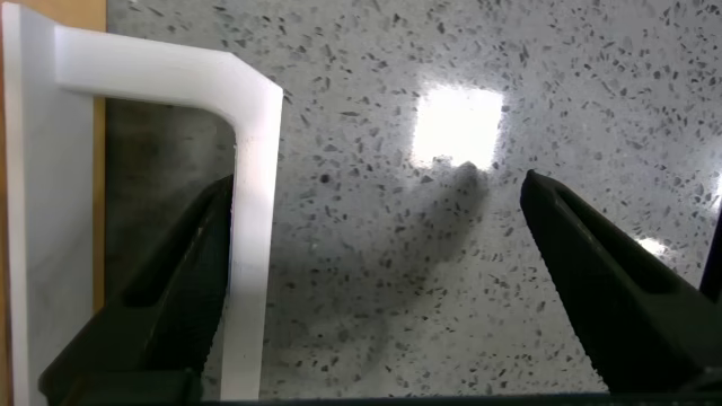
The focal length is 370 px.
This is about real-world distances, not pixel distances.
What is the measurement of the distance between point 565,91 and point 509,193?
1.77 inches

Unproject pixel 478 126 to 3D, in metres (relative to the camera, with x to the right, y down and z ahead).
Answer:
(0.048, -0.029, 0.140)

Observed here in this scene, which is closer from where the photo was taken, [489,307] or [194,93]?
[194,93]

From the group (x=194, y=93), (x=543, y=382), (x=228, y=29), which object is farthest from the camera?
(x=543, y=382)

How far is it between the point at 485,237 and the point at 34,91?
0.481 feet

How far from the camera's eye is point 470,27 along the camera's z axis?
0.435ft

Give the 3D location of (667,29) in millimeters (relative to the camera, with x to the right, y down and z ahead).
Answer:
(124, -68, 143)

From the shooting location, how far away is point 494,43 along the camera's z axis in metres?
0.14

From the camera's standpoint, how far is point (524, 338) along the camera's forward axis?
15.9 cm

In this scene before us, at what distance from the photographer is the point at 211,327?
0.09 m

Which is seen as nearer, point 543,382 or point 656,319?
point 656,319

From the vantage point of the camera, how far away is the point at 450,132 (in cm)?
13.9

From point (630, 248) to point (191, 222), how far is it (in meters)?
0.10

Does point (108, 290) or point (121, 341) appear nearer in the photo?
point (121, 341)

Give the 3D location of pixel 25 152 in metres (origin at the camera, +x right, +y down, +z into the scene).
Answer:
(-0.073, -0.011, 0.081)

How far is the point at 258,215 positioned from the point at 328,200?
4.4cm

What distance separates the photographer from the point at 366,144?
13.5 centimetres

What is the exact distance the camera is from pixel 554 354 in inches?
6.41

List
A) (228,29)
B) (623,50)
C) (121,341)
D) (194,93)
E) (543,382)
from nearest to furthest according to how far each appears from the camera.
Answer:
(121,341) < (194,93) < (228,29) < (623,50) < (543,382)

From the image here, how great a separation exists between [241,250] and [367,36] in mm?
85

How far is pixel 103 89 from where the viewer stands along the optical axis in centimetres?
8.4

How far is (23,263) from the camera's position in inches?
3.33

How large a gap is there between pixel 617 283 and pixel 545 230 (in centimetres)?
3.1
